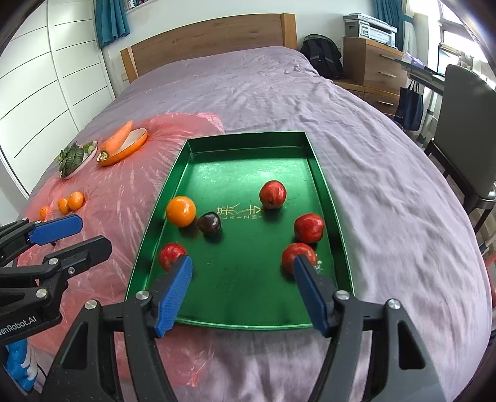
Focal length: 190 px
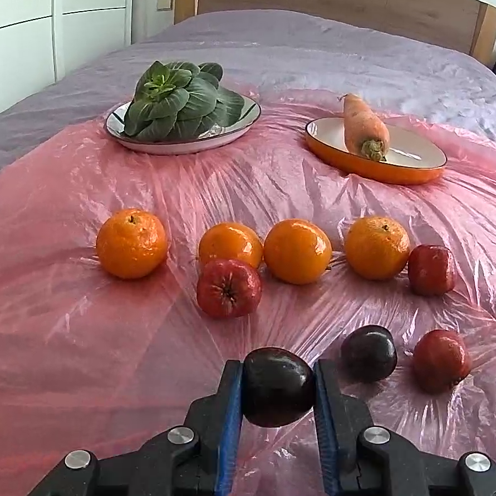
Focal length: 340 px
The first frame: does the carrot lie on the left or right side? Left
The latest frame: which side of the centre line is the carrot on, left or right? Right
